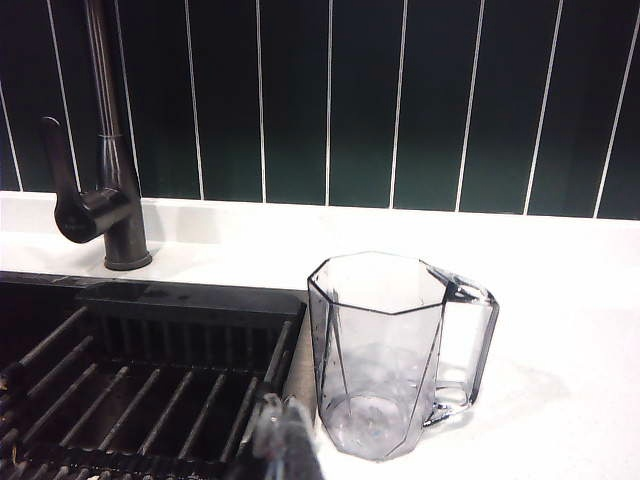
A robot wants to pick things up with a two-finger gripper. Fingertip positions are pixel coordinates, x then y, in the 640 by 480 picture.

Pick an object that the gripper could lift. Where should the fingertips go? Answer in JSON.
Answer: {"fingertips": [[460, 343], [503, 355]]}

